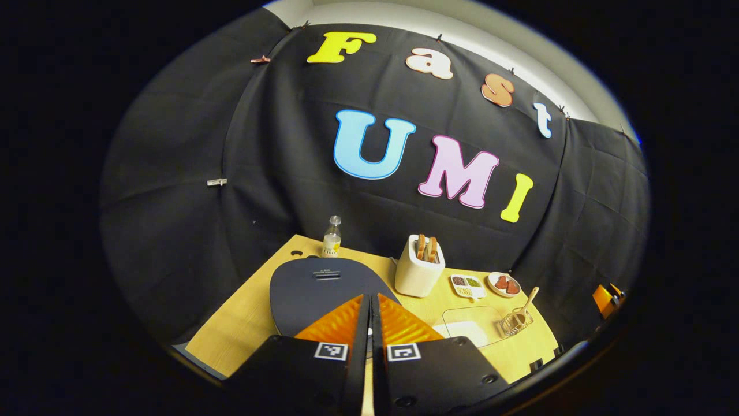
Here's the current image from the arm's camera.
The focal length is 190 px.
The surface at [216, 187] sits 619 mm from the camera.
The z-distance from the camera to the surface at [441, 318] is 454 mm.
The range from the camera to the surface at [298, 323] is 213 mm.
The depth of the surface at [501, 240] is 804 mm.
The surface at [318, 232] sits 804 mm from the camera.
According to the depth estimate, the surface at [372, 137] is 691 mm from the camera.
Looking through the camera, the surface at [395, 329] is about 92 mm away.
